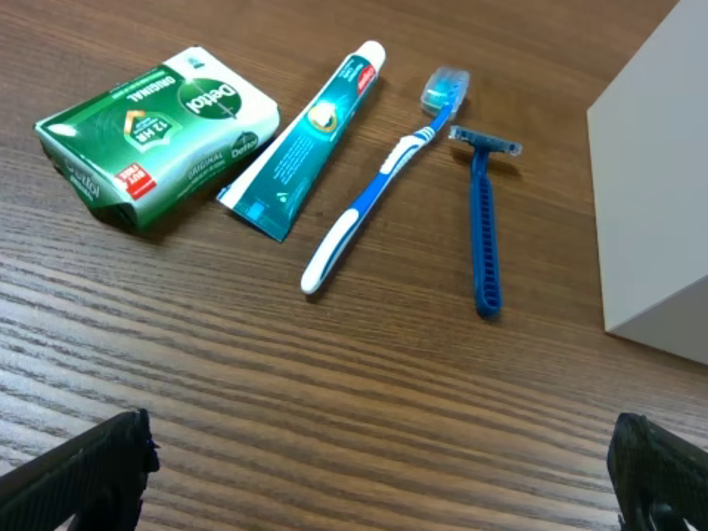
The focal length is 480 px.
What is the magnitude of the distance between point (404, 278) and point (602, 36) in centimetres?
33.4

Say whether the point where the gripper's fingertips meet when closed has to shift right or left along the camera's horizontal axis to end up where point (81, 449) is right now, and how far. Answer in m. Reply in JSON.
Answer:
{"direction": "left", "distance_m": 0.048}

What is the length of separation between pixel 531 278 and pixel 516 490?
0.353 feet

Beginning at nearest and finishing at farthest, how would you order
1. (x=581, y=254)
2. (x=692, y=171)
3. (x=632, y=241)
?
(x=692, y=171), (x=632, y=241), (x=581, y=254)

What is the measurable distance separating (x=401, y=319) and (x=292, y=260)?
0.06 metres

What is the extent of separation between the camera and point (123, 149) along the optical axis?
19.7 centimetres

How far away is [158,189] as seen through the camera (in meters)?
0.20

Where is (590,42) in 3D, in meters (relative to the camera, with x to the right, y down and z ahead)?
(0.203, -0.191, 0.395)

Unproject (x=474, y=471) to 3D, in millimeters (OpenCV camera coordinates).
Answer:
(50, 85, 193)

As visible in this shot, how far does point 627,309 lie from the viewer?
0.23 metres

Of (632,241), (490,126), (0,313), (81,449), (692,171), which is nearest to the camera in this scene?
(81,449)

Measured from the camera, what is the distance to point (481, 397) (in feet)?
0.69

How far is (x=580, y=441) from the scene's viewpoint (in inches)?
8.28

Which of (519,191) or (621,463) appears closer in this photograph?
(621,463)

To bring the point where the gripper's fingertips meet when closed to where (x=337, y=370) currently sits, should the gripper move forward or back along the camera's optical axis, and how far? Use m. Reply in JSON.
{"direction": "forward", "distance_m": 0.107}

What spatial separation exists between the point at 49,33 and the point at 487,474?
30.4cm

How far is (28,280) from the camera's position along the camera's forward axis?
192mm

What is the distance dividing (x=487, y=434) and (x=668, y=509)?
5.15 inches

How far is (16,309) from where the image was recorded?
186 millimetres

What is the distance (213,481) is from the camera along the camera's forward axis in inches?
6.76

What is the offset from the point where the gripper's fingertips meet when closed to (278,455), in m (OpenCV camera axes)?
(-0.033, 0.037, 0.086)

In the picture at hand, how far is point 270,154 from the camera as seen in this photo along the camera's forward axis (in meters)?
0.23

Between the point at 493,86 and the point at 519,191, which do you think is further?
the point at 493,86

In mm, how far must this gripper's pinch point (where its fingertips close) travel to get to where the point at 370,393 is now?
107

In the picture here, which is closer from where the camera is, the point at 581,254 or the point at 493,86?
the point at 581,254

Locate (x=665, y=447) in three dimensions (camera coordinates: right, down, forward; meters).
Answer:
(0.051, 0.030, 0.074)

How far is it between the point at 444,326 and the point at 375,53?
166mm
